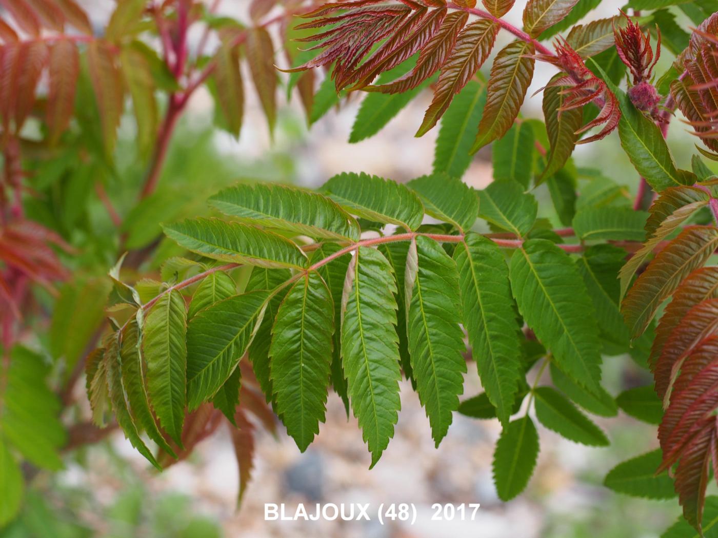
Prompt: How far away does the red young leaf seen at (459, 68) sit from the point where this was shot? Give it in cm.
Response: It's 32.1 centimetres away.

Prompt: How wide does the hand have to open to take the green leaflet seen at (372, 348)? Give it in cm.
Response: That'd be about 1.8 centimetres.

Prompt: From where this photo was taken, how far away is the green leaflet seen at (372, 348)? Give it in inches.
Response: 12.8 inches, roughly.

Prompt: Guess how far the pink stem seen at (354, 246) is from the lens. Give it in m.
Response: I'd estimate 0.342 metres.

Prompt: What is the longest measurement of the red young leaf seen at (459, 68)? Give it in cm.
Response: 4.5 centimetres, roughly.

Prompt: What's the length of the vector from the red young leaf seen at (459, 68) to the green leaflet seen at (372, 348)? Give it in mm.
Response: It comes to 97 millimetres.

